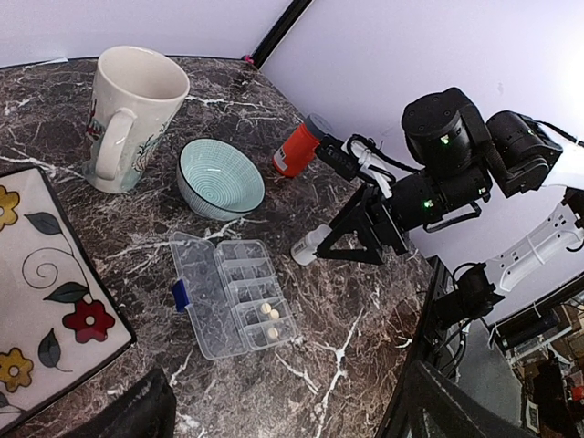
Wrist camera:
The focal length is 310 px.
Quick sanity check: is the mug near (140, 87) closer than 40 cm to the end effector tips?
yes
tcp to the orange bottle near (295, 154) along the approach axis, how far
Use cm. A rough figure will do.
44 cm
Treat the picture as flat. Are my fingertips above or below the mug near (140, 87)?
below
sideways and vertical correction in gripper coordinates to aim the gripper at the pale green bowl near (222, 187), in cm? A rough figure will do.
8 cm left, 3 cm down
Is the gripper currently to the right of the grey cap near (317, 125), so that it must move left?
no
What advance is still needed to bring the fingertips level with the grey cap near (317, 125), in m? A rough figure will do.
0.42 m
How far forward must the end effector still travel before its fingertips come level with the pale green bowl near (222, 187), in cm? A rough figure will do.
31 cm
